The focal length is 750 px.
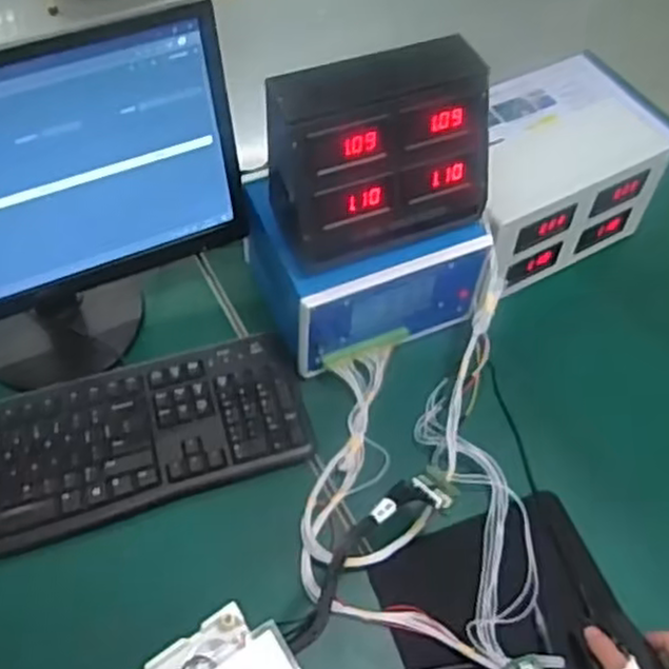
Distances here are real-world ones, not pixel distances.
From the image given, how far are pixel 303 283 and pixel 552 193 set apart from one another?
30.1 centimetres

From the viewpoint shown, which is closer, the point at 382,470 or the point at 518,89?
the point at 382,470

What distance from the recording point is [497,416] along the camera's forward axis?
0.801 m

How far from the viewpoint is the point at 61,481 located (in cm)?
72.1

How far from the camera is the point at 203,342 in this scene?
32.52 inches

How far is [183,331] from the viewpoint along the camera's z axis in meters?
0.835

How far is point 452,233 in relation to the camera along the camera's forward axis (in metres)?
0.741

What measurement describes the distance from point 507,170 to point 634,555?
453mm

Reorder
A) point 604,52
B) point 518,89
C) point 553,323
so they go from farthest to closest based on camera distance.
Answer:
point 604,52 > point 518,89 > point 553,323

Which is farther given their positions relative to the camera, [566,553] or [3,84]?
[566,553]

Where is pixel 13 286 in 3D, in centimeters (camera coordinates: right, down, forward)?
(-31.3, -4.8, 72.4)

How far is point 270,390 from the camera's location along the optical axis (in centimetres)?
78.4

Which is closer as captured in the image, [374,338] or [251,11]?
[374,338]

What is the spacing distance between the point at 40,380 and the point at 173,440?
18.0 centimetres

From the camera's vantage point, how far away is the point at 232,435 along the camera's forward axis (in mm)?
758

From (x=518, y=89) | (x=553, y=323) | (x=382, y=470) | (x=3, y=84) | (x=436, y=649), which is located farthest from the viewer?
(x=518, y=89)

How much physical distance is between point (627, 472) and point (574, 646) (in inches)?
9.40

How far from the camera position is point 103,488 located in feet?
2.357

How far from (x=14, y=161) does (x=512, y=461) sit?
55.5 centimetres

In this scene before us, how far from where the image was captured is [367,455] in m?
0.765

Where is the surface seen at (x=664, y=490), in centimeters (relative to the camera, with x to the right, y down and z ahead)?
(35.0, 16.3, 82.8)

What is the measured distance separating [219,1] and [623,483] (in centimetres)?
208.6

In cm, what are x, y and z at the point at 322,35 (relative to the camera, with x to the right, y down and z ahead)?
(-4.0, -102.0, 247.2)
